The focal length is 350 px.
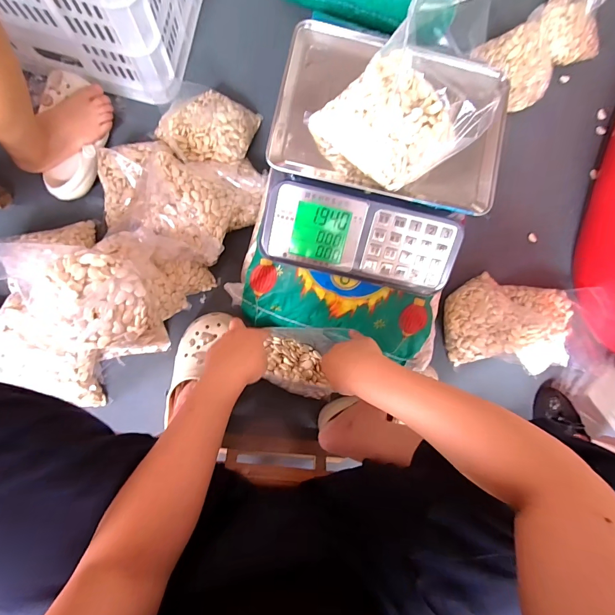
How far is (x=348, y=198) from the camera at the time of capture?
532 millimetres

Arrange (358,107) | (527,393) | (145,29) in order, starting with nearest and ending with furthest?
(358,107) → (145,29) → (527,393)

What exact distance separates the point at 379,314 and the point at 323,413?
242 mm

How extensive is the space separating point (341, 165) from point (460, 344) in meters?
0.432

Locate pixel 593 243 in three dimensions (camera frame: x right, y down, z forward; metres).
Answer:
(0.600, -0.134, 0.729)

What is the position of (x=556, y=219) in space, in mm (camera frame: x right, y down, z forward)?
(580, -204, 808)

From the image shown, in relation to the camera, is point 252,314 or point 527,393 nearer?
point 252,314

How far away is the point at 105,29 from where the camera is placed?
577mm

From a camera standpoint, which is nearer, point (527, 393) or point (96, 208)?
point (96, 208)

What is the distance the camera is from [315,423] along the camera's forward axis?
2.322 ft

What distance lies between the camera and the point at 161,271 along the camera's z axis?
2.122 feet

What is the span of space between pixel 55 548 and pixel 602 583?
1.367 feet

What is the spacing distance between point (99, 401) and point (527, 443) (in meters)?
0.706

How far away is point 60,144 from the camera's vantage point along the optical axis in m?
0.634

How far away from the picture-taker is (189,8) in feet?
2.365

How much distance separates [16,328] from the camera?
555mm

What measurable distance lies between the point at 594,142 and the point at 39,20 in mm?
1176

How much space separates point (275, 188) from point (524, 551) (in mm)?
504

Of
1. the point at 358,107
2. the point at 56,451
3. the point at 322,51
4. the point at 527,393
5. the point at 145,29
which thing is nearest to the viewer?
the point at 56,451

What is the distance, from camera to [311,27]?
1.648 feet

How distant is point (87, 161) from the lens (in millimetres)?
661

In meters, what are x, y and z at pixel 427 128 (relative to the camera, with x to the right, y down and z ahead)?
(0.153, -0.229, 0.443)

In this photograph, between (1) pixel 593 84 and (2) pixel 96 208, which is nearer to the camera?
(2) pixel 96 208
